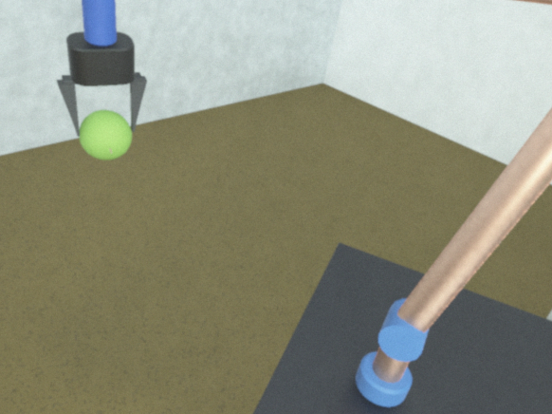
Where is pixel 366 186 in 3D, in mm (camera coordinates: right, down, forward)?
(466, -104, 2640)

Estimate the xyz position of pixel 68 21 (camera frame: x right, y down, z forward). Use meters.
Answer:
(-0.872, -0.781, 2.195)

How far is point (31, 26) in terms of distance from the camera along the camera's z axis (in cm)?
208.8

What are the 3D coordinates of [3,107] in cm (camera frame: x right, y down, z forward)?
(-112.6, -40.9, 215.6)

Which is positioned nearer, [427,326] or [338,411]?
[427,326]

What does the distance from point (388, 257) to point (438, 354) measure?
1314 millimetres

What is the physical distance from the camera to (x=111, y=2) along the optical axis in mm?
644

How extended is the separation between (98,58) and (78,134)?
5.35 inches

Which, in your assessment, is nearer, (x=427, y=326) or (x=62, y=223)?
(x=427, y=326)

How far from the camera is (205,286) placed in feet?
5.845

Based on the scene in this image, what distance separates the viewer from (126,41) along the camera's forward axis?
2.286ft

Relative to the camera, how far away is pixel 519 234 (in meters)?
2.518

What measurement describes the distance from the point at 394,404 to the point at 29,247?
4.832 feet

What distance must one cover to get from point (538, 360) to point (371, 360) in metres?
0.331

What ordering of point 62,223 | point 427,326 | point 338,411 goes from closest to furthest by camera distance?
1. point 427,326
2. point 338,411
3. point 62,223

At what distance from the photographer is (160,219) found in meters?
2.062

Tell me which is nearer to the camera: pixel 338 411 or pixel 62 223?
pixel 338 411

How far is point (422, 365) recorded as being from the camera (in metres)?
0.809

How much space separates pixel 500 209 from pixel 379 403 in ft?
1.100

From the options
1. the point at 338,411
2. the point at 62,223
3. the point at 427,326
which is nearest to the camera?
the point at 427,326

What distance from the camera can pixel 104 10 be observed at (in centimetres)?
64.4

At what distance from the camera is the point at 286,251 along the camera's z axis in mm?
2041

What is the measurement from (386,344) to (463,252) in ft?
0.566
